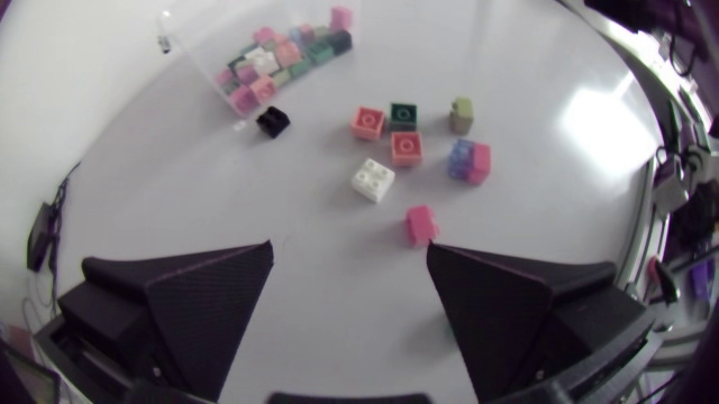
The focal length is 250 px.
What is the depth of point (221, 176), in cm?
30.1
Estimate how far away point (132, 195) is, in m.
0.314
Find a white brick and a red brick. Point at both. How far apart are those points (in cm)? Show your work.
White brick: at (373, 177), depth ≈ 25.2 cm
Red brick: at (421, 222), depth ≈ 21.5 cm
Offset across the image ≈ 5.6 cm
Depth offset = 25.2 − 21.5 = 3.7 cm
Total distance = √(offset across the image² + depth offset²) = √(5.6² + 3.7²) = 6.7 cm
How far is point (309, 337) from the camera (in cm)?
20.9
